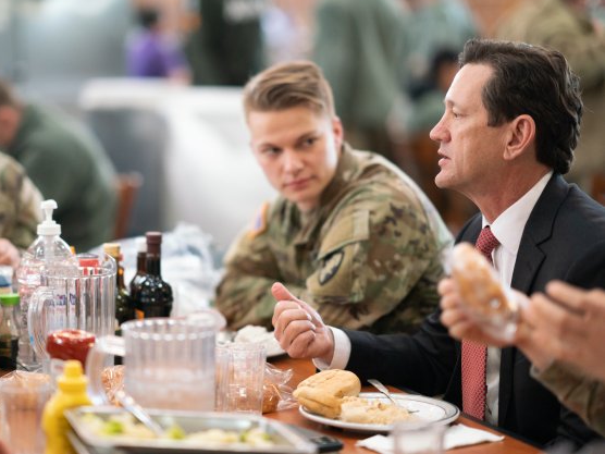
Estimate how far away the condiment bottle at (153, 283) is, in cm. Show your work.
Edge pixels: (149, 232), (154, 317)
Real span: about 21.4 cm
Apparent span = sqrt((154 - 149)^2 + (317 - 232)^2) = 85 px
Focal length: about 1050 px
Distance from the camera = focal length * real span / apparent span = 1050 * 21.4 / 85 = 264.4 cm
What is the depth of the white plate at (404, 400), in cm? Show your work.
Edge pixels: (299, 412), (460, 412)
Real span: about 32.8 cm
Apparent span = 460 - 299 = 161 px
Distance from the camera = focal length * real span / apparent span = 1050 * 32.8 / 161 = 213.9 cm
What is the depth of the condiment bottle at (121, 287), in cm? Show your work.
Edge pixels: (106, 243), (120, 331)
Real span: about 22.7 cm
Apparent span = sqrt((120 - 106)^2 + (331 - 243)^2) = 89 px
Distance from the camera = focal length * real span / apparent span = 1050 * 22.7 / 89 = 267.8 cm
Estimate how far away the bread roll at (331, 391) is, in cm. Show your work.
Edge pixels: (293, 392), (360, 392)
Real span: about 13.7 cm
Apparent span = 360 - 293 = 67 px
Distance from the camera = focal length * real span / apparent span = 1050 * 13.7 / 67 = 214.7 cm
